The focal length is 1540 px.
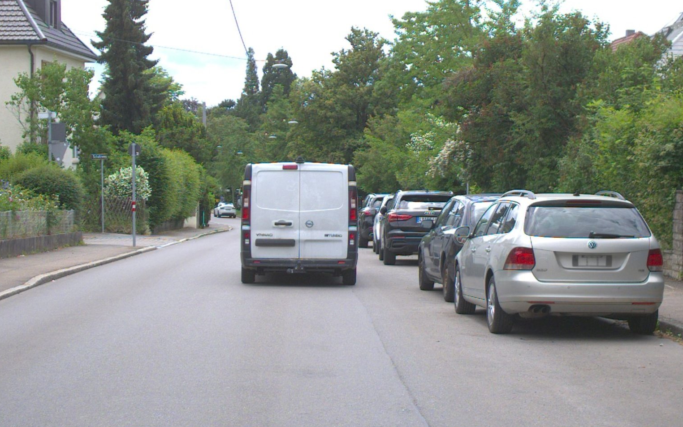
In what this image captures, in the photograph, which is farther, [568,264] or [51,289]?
[51,289]

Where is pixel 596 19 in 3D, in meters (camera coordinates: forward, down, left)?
(35.63, -4.44, -5.91)

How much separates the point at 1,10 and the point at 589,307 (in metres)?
49.8

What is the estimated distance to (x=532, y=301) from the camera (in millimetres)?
15263

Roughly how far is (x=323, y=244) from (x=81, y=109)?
34.5 metres

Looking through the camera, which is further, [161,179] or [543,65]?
[161,179]

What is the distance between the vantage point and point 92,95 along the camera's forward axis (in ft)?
188

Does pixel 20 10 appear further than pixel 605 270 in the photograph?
Yes

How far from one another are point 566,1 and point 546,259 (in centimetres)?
2187

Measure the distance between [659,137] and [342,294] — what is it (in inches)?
240

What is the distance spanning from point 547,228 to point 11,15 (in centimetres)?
4891

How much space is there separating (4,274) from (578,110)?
570 inches

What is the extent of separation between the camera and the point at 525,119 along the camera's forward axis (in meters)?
35.0

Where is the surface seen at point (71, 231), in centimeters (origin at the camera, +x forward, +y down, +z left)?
(4015, 46, 707)

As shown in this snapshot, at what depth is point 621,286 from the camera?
15.2 meters

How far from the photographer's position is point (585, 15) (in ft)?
116

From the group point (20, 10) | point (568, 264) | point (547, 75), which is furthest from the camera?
point (20, 10)

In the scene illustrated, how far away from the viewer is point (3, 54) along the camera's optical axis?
60381 millimetres

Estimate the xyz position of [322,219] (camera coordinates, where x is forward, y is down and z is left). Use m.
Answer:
(23.30, 0.09, 0.29)

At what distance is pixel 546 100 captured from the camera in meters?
35.7

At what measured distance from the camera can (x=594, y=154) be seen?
32.5 meters

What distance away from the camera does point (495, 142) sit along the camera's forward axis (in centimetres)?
3968

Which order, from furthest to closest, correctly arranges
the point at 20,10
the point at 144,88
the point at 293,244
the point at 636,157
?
the point at 144,88, the point at 20,10, the point at 636,157, the point at 293,244
